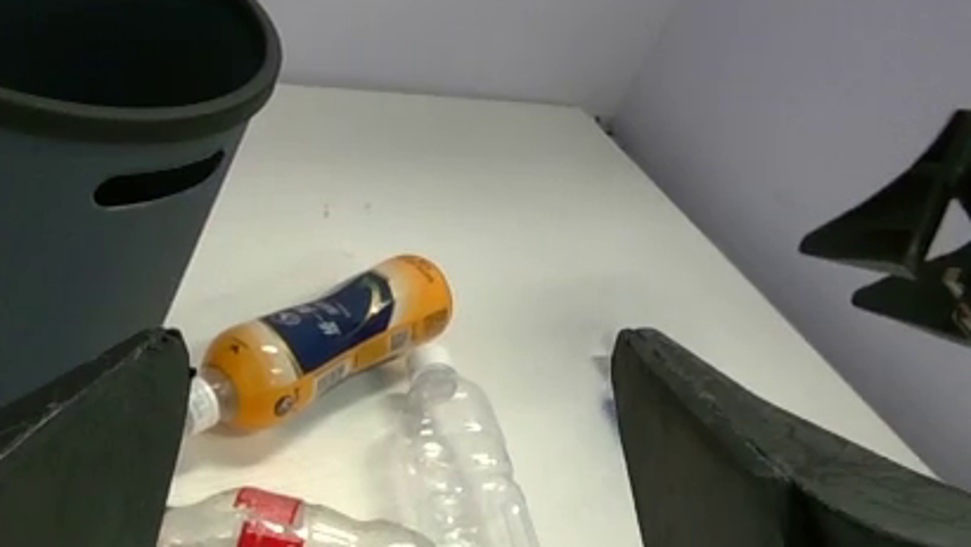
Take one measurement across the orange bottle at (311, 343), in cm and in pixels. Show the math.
Real span ≈ 5.2 cm
Edges: (296, 307), (331, 387)
Span in pixels = √((331 − 296)² + (387 − 307)²) = 87 px
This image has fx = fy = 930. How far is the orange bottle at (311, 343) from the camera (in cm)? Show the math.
Depth = focal length × real span / span in pixels = 930 × 5.2 / 87 = 55.6 cm
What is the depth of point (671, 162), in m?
1.102
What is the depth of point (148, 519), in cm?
13.1
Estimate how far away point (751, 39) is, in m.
1.011
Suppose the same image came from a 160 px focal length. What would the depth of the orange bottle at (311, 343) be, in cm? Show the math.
Depth = focal length × real span / span in pixels = 160 × 5.2 / 87 = 9.6 cm
